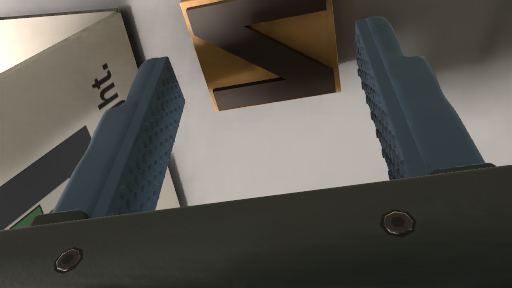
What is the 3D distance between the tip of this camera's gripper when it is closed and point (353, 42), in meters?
0.04

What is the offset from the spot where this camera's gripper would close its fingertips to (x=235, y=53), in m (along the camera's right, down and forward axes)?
(-0.010, -0.004, 0.001)

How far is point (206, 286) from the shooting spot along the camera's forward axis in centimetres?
5.8

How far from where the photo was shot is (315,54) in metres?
0.15

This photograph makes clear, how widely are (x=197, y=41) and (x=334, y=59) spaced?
50 millimetres

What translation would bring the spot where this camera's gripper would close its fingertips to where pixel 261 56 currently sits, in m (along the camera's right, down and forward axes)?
(-0.001, -0.003, 0.001)

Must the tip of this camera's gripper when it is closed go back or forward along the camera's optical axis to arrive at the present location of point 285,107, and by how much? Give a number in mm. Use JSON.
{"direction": "forward", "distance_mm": 44}

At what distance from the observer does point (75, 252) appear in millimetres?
68

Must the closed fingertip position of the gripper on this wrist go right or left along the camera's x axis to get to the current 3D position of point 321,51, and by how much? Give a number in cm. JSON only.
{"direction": "right", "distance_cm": 2.1}

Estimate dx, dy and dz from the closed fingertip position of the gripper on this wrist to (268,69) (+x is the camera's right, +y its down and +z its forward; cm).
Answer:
(0.2, 0.1, 0.5)

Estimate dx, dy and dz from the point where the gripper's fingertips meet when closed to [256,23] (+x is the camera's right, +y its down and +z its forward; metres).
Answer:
(-0.003, -0.012, -0.007)

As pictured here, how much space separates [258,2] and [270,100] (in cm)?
3.9

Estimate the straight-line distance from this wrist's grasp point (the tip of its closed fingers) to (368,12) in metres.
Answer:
0.05

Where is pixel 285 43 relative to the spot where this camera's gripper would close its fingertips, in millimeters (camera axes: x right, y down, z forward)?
(8, -7, 1)

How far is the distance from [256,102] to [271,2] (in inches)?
1.56

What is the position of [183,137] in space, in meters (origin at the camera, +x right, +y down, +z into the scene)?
(-0.035, -0.003, 0.207)

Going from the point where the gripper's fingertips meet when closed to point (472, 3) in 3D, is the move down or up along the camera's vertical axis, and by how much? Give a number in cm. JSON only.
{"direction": "up", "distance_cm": 2.5}

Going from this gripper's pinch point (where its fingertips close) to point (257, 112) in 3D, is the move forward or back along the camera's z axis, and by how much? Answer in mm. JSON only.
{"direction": "forward", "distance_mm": 46}

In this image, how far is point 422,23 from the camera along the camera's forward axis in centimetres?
16.6

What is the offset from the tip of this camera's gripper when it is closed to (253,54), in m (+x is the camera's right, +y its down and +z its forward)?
(-0.004, -0.003, 0.001)
